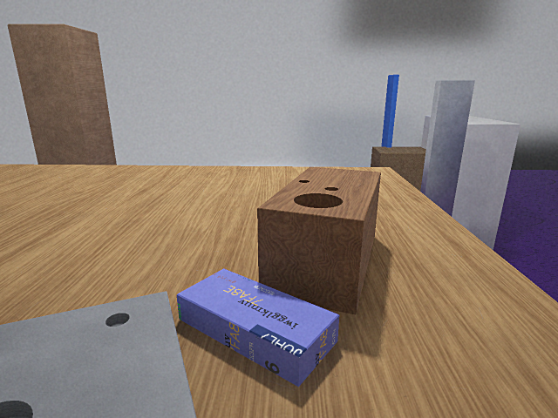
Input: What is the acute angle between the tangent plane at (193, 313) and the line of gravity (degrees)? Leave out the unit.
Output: 0
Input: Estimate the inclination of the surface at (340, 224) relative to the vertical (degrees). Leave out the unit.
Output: 0
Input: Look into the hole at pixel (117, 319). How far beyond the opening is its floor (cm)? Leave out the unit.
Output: 0.6
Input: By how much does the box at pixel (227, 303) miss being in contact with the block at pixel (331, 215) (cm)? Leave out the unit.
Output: 1.3
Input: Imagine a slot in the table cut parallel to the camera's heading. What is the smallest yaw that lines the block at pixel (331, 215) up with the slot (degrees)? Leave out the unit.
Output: 19
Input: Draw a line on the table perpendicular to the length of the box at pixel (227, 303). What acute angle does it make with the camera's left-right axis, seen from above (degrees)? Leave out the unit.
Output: 54
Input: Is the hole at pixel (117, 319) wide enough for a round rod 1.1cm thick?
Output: yes
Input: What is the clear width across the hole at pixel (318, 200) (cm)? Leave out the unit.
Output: 4.0
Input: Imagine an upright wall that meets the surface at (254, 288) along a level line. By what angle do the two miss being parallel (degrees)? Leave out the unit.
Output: 90
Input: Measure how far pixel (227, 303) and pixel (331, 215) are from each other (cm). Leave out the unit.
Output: 9.6
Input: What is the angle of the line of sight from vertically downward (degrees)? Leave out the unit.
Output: 71
